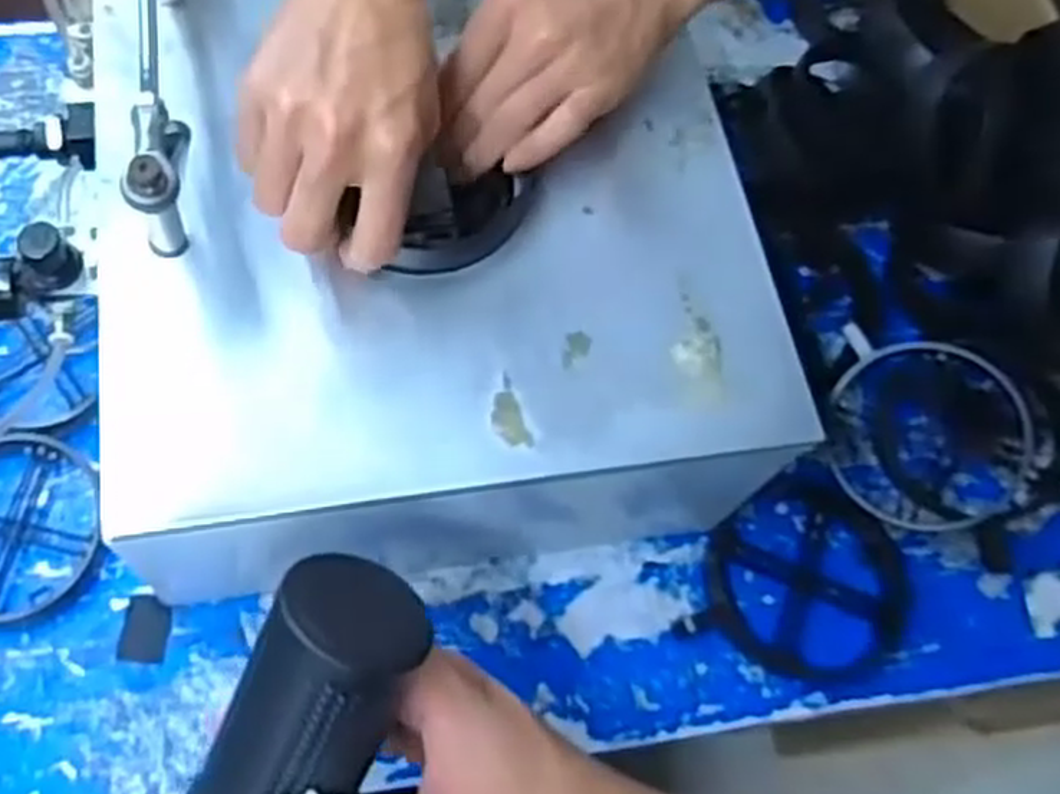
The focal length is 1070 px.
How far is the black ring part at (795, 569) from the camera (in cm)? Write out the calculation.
Edges: (805, 473), (805, 684)
True size ≈ 11.2 cm
Size in the image = 684 - 473 = 211 px
Depth = focal length × true size / size in the image = 1070 × 11.2 / 211 = 56.8 cm
